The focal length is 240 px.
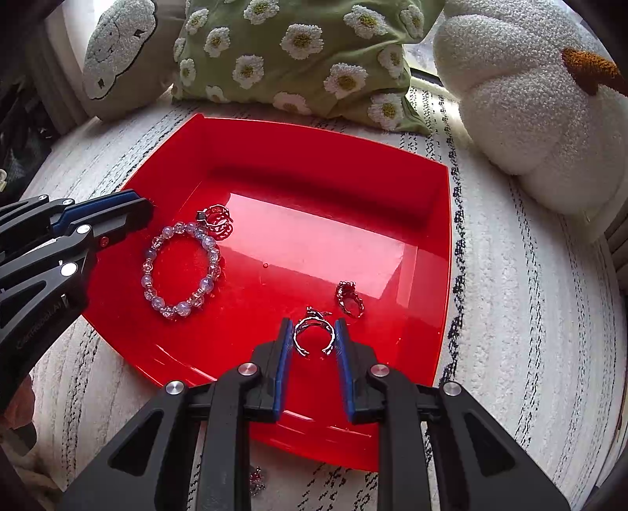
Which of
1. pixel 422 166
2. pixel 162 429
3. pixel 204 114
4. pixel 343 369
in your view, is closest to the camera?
pixel 162 429

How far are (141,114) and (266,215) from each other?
38.8 centimetres

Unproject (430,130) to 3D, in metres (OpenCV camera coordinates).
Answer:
(0.154, -0.170, 0.253)

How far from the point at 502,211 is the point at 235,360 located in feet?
0.915

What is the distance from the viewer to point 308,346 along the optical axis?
138 millimetres

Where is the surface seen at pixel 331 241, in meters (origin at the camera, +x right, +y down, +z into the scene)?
(0.013, -0.014, 0.171)

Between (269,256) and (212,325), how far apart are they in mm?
61

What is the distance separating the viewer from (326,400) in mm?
123

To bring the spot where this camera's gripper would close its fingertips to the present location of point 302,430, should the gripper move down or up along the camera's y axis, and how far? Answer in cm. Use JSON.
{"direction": "down", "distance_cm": 5.4}

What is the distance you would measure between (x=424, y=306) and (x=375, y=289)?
40mm

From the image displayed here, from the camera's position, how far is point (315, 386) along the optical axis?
0.127 metres

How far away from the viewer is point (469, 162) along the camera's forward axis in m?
0.226

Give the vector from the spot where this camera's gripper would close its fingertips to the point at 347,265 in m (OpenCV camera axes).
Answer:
(0.023, -0.034, 0.033)

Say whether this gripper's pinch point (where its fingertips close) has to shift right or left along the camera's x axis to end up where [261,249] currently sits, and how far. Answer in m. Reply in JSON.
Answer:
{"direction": "left", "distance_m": 0.037}

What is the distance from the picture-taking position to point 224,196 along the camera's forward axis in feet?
0.627

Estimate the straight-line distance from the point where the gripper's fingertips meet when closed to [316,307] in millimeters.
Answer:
21

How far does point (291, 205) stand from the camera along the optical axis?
0.609 ft

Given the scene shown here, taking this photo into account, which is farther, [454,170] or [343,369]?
[454,170]

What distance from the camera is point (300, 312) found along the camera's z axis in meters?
0.148

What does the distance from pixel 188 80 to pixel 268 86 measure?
14.5 centimetres

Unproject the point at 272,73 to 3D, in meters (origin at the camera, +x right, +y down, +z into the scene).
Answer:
(-0.044, -0.210, 0.207)

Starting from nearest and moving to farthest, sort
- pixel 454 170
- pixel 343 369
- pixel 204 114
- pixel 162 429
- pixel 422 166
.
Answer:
pixel 162 429, pixel 343 369, pixel 422 166, pixel 454 170, pixel 204 114

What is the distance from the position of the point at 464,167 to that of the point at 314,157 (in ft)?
0.593

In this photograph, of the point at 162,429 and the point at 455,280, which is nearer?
the point at 162,429

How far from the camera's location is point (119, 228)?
3.59 inches

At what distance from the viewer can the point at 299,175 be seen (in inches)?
7.36
